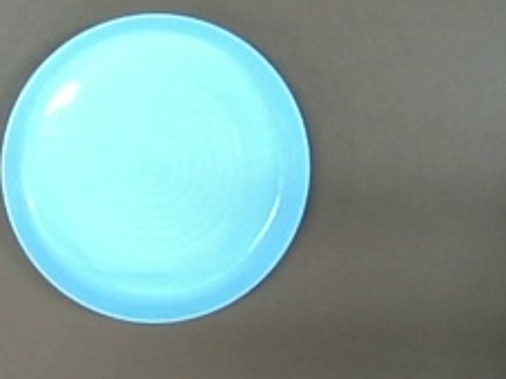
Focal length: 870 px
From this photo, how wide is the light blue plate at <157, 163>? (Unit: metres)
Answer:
Around 0.185 m across.
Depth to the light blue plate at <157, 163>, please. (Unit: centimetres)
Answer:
It's about 53.1 cm away.
